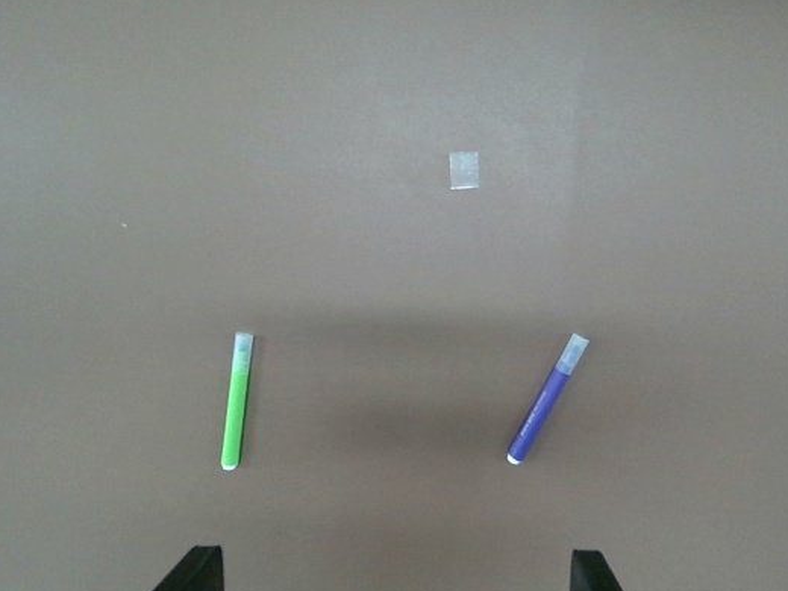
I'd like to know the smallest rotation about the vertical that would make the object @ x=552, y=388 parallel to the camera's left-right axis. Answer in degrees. 65
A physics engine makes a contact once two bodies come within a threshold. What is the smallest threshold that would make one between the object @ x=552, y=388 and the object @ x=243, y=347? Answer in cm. 25.3
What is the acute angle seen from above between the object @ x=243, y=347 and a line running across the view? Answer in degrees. 80
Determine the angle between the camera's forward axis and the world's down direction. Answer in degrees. 11
